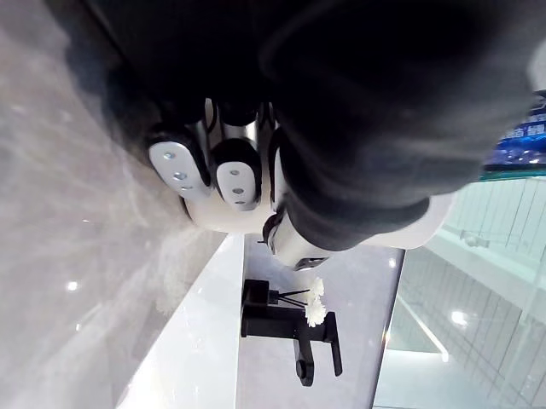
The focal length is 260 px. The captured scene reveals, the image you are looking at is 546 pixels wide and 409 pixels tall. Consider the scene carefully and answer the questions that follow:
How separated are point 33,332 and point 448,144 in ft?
0.32

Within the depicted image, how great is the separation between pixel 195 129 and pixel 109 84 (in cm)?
2.6

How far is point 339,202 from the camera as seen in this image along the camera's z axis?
7.1cm

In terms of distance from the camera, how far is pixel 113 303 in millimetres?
88

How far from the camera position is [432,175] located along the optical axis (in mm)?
56

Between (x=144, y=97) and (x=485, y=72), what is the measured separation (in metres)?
0.09

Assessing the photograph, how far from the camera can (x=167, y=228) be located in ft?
0.42

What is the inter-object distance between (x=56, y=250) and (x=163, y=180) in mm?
51

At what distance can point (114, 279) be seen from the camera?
0.09 metres

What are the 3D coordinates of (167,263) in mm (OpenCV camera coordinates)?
(-57, 25, 130)

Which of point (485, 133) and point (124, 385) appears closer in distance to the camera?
point (485, 133)

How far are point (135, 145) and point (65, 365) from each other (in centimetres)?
6.7

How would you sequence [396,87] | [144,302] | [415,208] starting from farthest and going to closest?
1. [144,302]
2. [415,208]
3. [396,87]

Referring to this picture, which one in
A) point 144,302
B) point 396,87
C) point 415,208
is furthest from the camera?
point 144,302

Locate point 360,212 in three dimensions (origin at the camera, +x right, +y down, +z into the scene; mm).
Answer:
(22, 0, 72)

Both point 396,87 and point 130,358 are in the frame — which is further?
point 130,358

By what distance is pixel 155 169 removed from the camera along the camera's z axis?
0.332 feet

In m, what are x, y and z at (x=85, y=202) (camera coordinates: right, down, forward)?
(-0.055, -0.003, 0.073)

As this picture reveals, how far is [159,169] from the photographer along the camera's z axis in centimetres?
9.9

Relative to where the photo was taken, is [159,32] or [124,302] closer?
[159,32]

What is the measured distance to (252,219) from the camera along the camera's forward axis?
0.16m

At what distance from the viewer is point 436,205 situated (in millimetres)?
135
